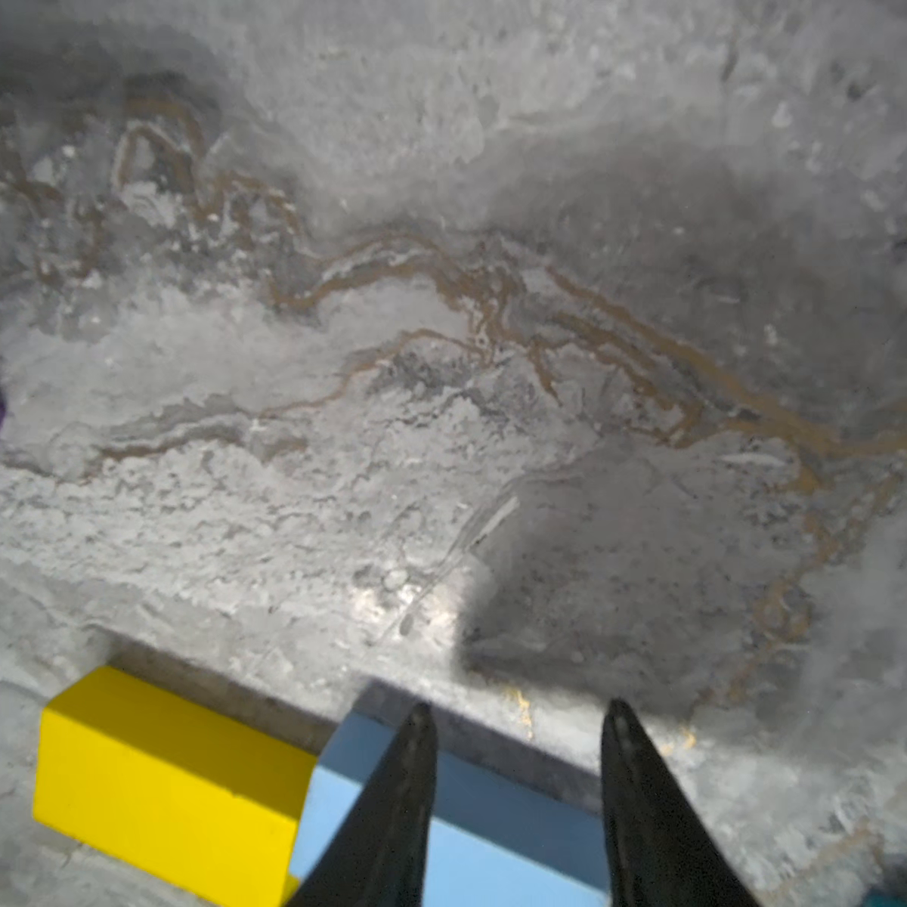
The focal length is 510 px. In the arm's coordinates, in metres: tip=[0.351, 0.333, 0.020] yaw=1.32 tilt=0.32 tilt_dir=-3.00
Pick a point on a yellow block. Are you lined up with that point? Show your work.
Yellow block: at (165, 785)
Going straight down, the gripper lands at: (535, 699)
Gap right in the image ≈ -0.074 m
Gap up in the image ≈ -0.016 m
Image right, in the arm's axes = (cos(yaw), sin(yaw)) = (cos(1.32), sin(1.32)) = (0.248, 0.969)
Image up, in the arm's axes = (-sin(yaw), cos(yaw)) = (-0.969, 0.248)
Move = gap right · image right + gap up · image up = -0.074 · (0.248, 0.969) + (-0.016) · (-0.969, 0.248) = (-0.003, -0.076) m
New position = tip + move = (0.351, 0.333) + (-0.003, -0.076) = (0.348, 0.257) m
Distance to move = √((-0.003)² + (-0.076)²) = 0.076 m
Lined up (within 0.02 m)? 0.076 ≥ 0.02, so no
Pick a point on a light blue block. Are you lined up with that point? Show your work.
Light blue block: at (518, 848)
Going straight down, the gripper lands at: (535, 699)
Gap right in the image ≈ -0.002 m
Gap up in the image ≈ -0.022 m
Image right, in the arm's axes = (cos(yaw), sin(yaw)) = (cos(1.32), sin(1.32)) = (0.248, 0.969)
Image up, in the arm's axes = (-sin(yaw), cos(yaw)) = (-0.969, 0.248)
Move = gap right · image right + gap up · image up = -0.002 · (0.248, 0.969) + (-0.022) · (-0.969, 0.248) = (0.021, -0.007) m
New position = tip + move = (0.351, 0.333) + (0.021, -0.007) = (0.372, 0.326) m
Distance to move = √(0.021² + (-0.007)²) = 0.022 m
Lined up (within 0.02 m)? 0.022 ≥ 0.02, so no
